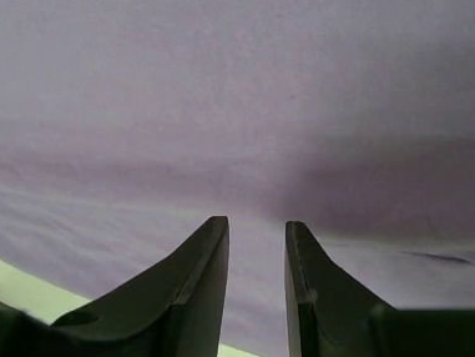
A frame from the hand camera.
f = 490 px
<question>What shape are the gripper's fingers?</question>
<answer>They are wedge-shaped, narrowing toward blunt tips.</answer>
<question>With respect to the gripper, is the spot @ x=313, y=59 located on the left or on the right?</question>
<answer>right</answer>
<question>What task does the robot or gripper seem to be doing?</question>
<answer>Probably handling or folding cloth.</answer>
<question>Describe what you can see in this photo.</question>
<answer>A pale purple cloth with soft folds and shadows fills most of the view. Two dark gripper fingers reach in from the bottom edge, with a gap between them. A strip of pale yellow-green surface shows along the lower left and bottom.</answer>
